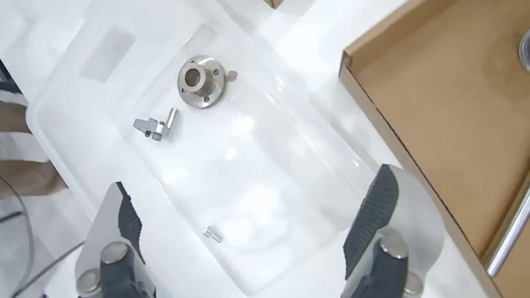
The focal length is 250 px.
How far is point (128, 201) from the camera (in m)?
0.10
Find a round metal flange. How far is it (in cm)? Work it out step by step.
Position in the image: (201, 78)
Endpoints: (201, 55), (201, 108)
Apparent size = 108 − 55 = 53 px
Physical size ≈ 5.9 cm
Distance = focal length × physical size ÷ apparent size = 250 × 5.9 ÷ 53 = 27.8 cm
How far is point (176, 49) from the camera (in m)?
0.29
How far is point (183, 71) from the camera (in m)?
0.27
